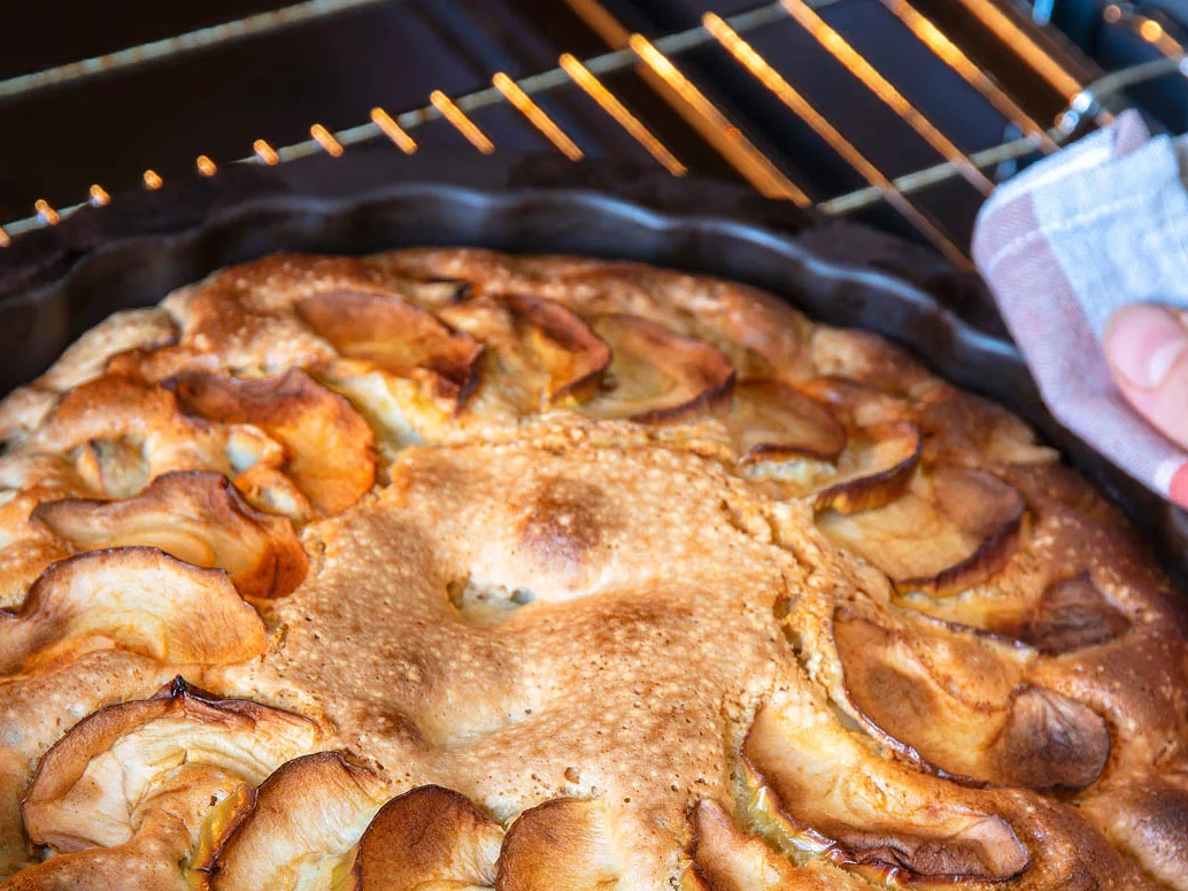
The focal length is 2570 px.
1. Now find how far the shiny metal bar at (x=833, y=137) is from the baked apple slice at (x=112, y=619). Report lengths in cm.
29.8
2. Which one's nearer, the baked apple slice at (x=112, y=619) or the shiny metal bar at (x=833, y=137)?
baked apple slice
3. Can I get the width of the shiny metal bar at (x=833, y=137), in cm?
0.4
